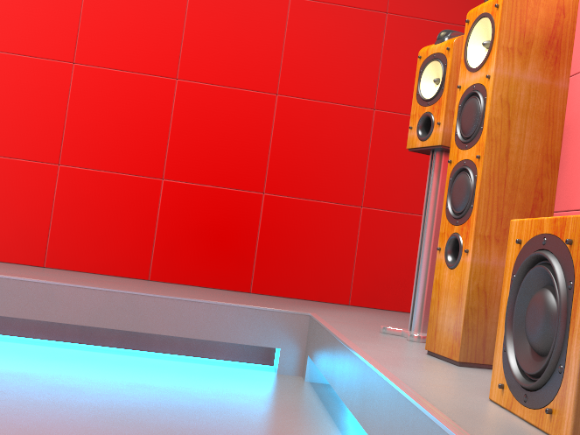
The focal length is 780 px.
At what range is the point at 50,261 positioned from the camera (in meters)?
3.77

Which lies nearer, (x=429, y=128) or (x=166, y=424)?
(x=166, y=424)

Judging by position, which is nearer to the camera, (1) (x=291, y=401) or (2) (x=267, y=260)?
(1) (x=291, y=401)

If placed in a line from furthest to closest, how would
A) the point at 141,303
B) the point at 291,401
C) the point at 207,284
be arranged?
the point at 207,284 → the point at 141,303 → the point at 291,401

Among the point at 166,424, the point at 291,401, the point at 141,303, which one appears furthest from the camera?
the point at 141,303

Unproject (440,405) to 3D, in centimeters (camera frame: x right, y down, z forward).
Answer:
(27, 34, 139)

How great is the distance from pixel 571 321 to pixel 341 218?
2.70 m

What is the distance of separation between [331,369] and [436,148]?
801 millimetres

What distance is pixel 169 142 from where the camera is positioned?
3835mm

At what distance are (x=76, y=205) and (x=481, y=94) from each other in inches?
91.7

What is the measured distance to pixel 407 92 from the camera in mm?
3947

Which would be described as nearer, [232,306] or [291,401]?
[291,401]

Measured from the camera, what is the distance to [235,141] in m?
3.86

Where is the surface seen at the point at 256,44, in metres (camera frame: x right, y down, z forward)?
(-0.17, -0.87, 3.89)

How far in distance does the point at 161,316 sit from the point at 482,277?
4.72ft

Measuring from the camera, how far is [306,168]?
3.89m

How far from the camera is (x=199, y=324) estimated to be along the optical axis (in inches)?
119

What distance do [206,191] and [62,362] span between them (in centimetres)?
135

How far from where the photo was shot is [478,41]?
216 cm

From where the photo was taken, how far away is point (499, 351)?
150cm

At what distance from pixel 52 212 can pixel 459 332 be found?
2.40 metres

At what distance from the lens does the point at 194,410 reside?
222 cm

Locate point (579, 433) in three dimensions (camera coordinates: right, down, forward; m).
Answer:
(0.44, 0.33, 1.17)
